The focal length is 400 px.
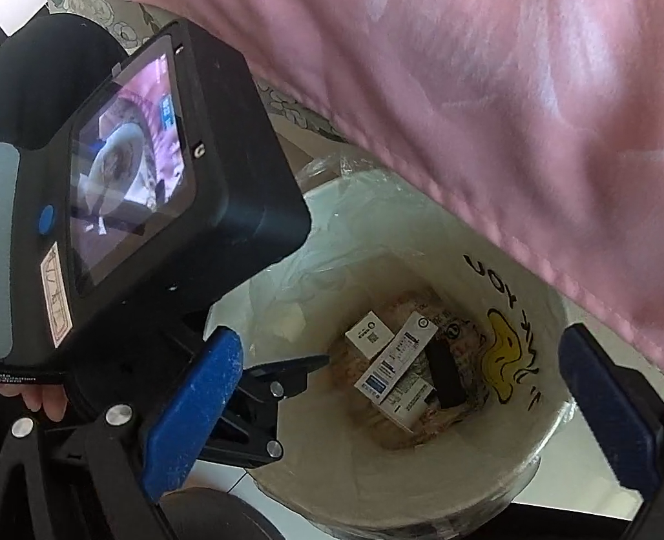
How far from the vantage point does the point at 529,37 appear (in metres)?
0.07

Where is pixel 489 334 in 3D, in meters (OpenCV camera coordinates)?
(0.168, 0.074, 0.403)

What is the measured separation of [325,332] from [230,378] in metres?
0.34

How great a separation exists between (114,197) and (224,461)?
100mm

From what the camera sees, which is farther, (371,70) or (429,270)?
(429,270)

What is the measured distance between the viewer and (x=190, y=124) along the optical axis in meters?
0.08

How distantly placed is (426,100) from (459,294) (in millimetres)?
333

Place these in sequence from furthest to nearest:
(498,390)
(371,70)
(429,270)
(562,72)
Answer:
(429,270) → (498,390) → (371,70) → (562,72)

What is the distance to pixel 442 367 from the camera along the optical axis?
453 mm

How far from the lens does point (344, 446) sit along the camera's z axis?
350 millimetres

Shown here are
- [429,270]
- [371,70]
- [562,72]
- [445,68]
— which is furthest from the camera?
[429,270]

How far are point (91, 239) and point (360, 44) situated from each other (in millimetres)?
98

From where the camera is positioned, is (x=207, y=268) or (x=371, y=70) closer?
(x=207, y=268)

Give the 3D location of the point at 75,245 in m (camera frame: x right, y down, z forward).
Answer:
(-0.066, -0.004, 0.085)

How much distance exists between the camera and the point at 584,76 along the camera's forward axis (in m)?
0.07

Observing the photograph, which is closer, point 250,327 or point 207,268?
point 207,268

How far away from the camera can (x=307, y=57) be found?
140 millimetres

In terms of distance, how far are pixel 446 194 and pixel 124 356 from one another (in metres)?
0.13

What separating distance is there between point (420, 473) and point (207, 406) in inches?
9.54

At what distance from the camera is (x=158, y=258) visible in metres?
0.07

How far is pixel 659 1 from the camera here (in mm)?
44

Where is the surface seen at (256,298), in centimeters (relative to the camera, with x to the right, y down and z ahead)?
(-5.9, 2.3, 30.5)

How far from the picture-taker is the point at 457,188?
0.448 ft
